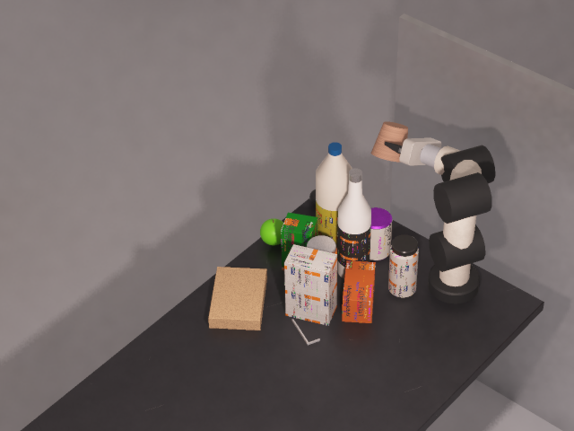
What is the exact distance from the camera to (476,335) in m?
3.038

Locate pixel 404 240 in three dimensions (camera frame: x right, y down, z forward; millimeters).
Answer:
(265, 55, 3055)

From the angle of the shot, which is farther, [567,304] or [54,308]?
[54,308]

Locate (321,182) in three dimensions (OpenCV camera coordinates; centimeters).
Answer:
(7.8, -7.4, 307.8)

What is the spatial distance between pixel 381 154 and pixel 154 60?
207.9 cm

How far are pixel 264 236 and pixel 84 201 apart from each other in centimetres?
146.5

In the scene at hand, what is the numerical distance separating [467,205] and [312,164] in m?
1.789

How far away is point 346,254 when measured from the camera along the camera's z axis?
3.117 metres

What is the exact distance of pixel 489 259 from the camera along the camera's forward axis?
3.624 meters

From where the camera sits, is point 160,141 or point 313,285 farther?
point 160,141

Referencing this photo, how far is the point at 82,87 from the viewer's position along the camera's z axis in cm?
501.9

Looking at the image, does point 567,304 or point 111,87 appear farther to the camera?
point 111,87

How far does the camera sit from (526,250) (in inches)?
138.16

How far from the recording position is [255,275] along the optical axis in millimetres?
3142

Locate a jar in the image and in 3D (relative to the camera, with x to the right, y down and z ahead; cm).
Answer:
(403, 266), at (26.1, 11.4, 305.1)

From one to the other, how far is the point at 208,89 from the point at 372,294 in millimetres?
2119

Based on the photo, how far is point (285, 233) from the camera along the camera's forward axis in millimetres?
3113

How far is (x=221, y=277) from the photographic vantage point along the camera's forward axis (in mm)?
3140
